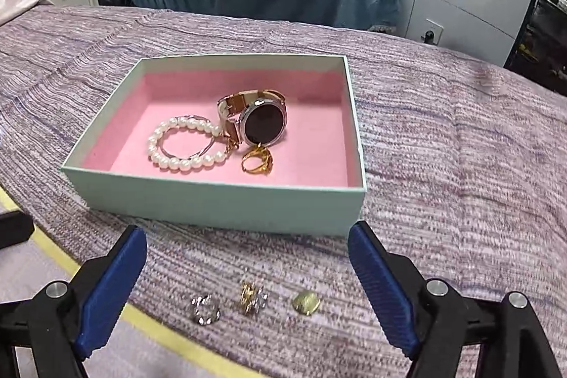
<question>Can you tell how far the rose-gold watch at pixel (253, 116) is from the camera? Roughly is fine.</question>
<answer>24 centimetres.</answer>
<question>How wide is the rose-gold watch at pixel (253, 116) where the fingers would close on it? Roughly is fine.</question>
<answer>5 centimetres.</answer>
